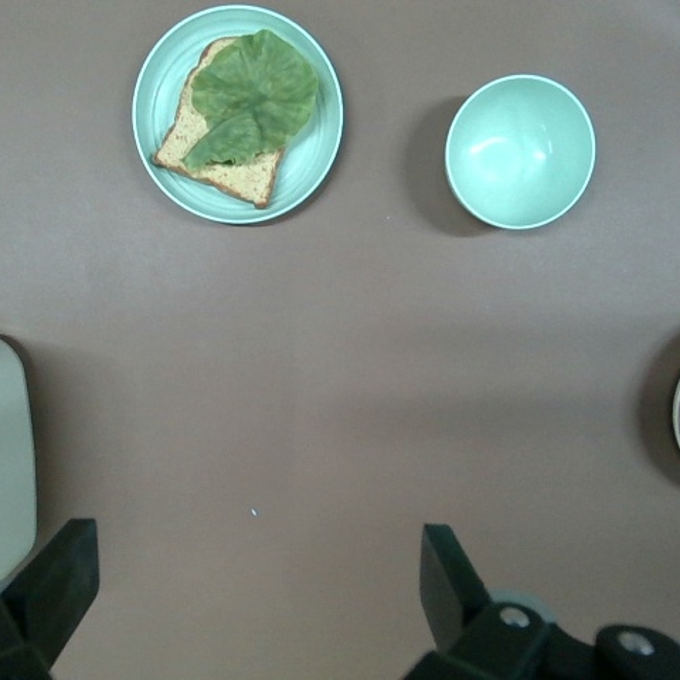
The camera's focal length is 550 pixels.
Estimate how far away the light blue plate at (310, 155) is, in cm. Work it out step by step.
Actual size ≈ 19.9 cm
Opposite edges: (132, 114), (342, 114)
Apparent size = 342 - 132 = 210 px
Depth = focal length · actual size / apparent size = 550 · 19.9 / 210 = 52.1 cm
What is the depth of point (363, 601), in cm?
59.7
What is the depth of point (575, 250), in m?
0.55
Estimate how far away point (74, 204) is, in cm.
54.7
